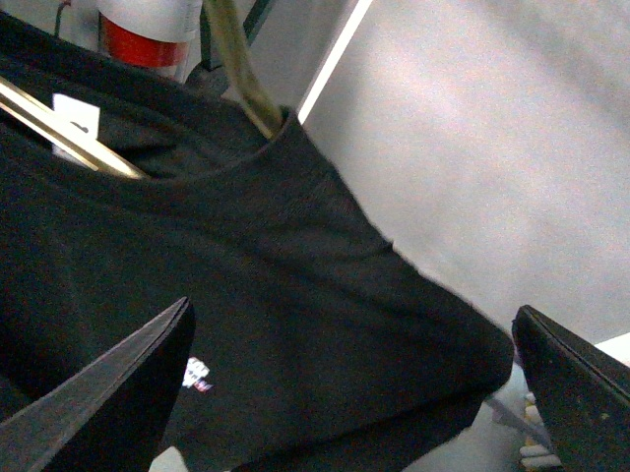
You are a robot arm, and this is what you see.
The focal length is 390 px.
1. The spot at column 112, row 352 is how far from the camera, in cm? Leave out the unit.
7.3
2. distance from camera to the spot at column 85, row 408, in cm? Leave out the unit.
6.2
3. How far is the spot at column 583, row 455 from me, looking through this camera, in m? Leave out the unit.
0.078
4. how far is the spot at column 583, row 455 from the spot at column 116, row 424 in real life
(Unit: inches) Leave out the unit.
3.5
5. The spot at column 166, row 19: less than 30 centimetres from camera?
No.
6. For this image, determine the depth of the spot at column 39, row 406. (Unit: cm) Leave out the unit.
6.1
